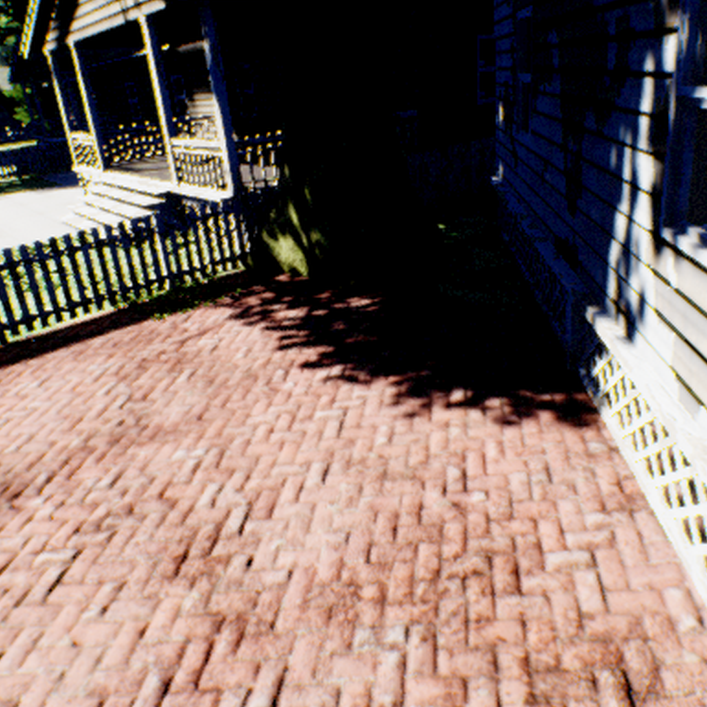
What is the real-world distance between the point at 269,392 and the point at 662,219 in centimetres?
406

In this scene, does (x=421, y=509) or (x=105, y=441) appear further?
(x=105, y=441)

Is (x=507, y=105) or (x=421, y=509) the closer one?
(x=421, y=509)

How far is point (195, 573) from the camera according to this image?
13.6 ft

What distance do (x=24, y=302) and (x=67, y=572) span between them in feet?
16.6

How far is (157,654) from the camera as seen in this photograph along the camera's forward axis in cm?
362

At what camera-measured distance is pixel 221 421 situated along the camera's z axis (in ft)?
19.0

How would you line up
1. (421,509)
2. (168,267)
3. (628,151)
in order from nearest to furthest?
(628,151) < (421,509) < (168,267)

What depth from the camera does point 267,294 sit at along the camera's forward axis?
887cm

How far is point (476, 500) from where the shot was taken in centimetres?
452

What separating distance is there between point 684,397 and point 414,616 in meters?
2.02

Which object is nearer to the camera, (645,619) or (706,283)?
(706,283)

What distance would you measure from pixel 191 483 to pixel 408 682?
241 centimetres

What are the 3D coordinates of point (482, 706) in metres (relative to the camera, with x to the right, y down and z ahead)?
(0.64, 1.75, 3.21)

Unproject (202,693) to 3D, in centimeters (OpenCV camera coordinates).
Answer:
(-82, 181, 339)

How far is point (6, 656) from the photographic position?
12.1 ft

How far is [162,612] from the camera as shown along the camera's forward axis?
3.88 meters

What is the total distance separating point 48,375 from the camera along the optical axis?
23.1ft

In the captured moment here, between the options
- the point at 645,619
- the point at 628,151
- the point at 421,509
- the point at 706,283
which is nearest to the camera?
the point at 706,283

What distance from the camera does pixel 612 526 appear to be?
13.8 feet

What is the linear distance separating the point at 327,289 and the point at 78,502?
4880 millimetres

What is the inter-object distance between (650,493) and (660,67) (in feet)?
9.31

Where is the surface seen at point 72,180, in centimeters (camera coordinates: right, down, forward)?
(-1144, -710, 2293)
